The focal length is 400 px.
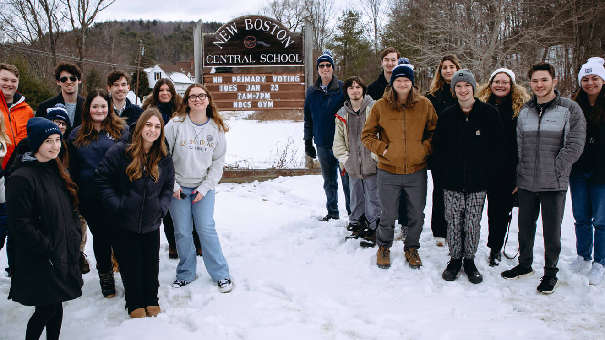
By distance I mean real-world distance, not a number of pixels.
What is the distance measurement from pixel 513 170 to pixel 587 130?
27.1 inches

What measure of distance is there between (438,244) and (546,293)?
127cm

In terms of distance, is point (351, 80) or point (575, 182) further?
point (351, 80)

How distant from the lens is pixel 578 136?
3.55 m

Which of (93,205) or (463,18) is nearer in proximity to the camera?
(93,205)

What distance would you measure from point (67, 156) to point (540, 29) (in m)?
17.9

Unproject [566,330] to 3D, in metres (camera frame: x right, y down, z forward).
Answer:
(1.92, 1.17, 2.98)

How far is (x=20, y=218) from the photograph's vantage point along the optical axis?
7.57ft

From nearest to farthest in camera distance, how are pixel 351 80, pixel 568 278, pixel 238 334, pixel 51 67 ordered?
pixel 238 334 < pixel 568 278 < pixel 351 80 < pixel 51 67

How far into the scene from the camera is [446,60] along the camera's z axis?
4.65 metres

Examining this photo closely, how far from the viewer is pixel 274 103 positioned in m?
8.43

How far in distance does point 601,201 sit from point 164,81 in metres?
4.44

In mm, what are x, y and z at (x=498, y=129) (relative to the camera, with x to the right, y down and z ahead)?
(1756, -359, 3711)

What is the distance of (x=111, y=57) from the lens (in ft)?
129

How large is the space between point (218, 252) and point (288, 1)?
39.9m

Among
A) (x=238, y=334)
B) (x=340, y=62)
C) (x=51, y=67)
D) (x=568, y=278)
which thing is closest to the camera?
(x=238, y=334)

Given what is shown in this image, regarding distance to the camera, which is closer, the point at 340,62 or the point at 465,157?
the point at 465,157

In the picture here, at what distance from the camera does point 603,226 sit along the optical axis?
3.74m

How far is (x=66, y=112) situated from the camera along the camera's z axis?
11.1ft

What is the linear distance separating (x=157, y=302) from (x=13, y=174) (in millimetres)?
1550

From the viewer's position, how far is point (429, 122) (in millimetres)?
4059

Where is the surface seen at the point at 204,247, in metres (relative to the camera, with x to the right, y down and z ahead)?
(-0.96, 0.75, 3.76)

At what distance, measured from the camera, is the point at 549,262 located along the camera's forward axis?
364 cm
